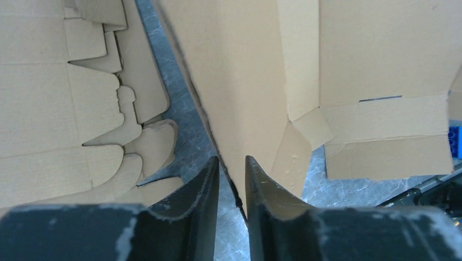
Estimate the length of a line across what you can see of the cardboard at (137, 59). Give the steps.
Real span ≈ 3.6 cm
Edges: (123, 64), (152, 54)
Apparent span = sqrt((152 - 123)^2 + (64 - 54)^2) = 31 px
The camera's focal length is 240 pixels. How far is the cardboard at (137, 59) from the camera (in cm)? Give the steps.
Depth = focal length * real span / apparent span = 240 * 3.6 / 31 = 27.9 cm
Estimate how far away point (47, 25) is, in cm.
24.2
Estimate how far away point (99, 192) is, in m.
0.260
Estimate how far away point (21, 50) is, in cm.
23.3
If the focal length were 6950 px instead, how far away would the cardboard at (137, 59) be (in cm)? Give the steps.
Depth = focal length * real span / apparent span = 6950 * 3.6 / 31 = 807.1 cm
